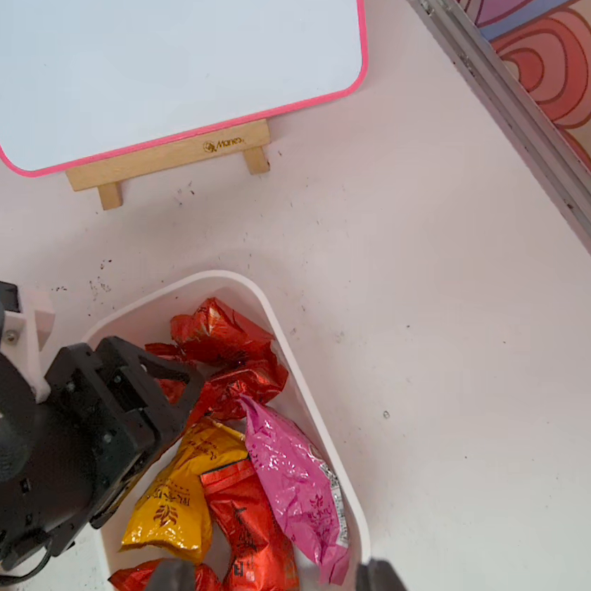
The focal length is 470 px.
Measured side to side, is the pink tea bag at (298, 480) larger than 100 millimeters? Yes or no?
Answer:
No
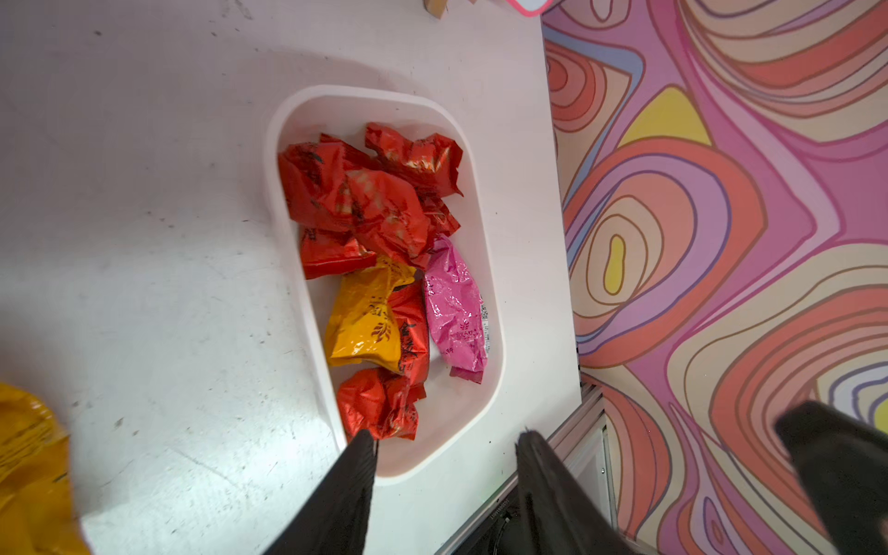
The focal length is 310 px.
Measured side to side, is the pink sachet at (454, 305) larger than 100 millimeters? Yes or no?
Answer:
No
